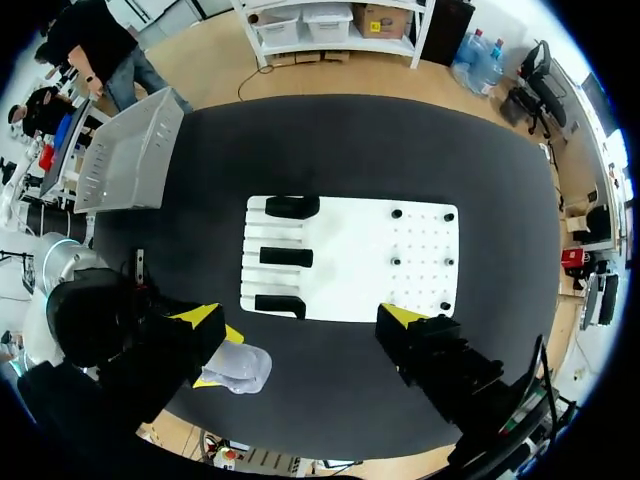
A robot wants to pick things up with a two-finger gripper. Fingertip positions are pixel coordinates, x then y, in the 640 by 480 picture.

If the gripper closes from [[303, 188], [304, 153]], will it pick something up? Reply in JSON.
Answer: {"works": false, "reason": "misses"}

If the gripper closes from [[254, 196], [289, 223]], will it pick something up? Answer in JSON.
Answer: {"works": false, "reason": "slips"}

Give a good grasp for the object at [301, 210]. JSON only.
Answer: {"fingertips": [[293, 228], [295, 189]]}

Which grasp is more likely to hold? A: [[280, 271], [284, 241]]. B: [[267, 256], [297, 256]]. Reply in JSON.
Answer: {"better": "A", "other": "too_narrow"}

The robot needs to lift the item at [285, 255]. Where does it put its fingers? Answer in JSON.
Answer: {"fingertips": [[288, 273], [290, 239]]}

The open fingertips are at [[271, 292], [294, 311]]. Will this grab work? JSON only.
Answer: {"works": false, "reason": "too_narrow"}

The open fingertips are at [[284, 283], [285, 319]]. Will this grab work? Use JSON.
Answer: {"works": true}

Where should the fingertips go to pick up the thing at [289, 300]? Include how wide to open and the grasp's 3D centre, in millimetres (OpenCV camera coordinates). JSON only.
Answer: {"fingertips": [[282, 317], [284, 286]], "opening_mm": 41, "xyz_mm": [-30, 86, 252]}

